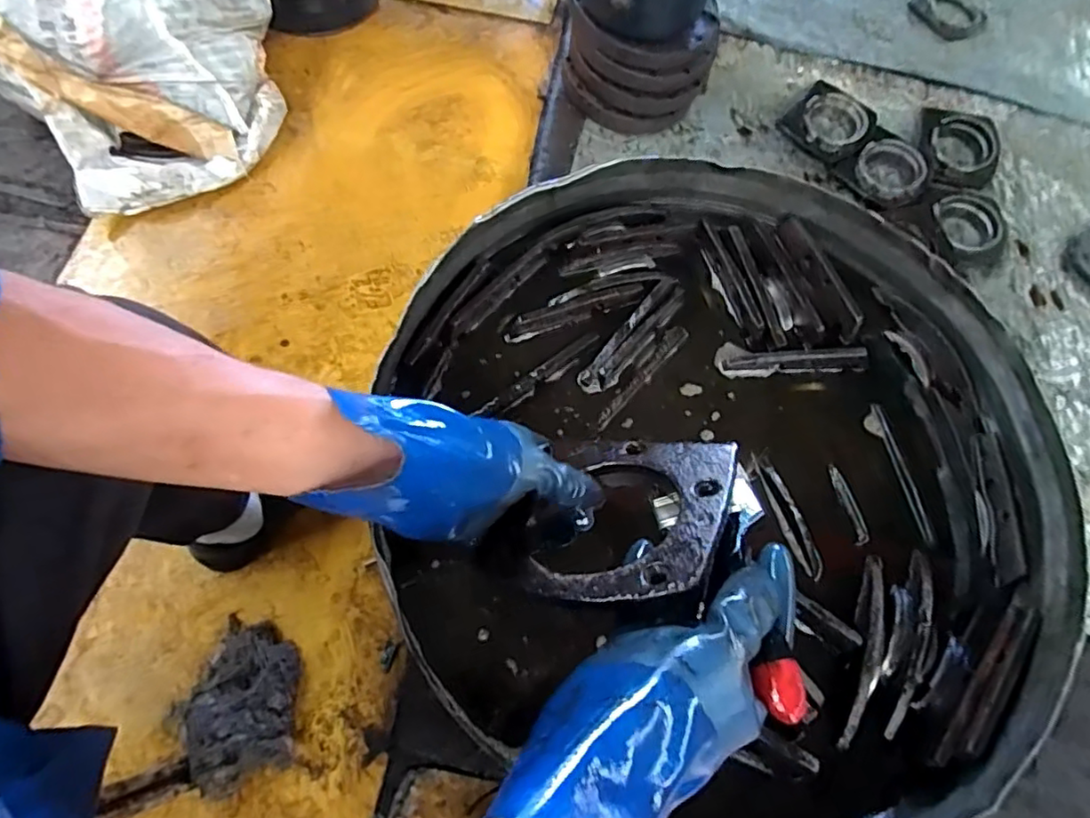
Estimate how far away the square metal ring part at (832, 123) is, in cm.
115.2
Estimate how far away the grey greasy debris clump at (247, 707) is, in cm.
73.0
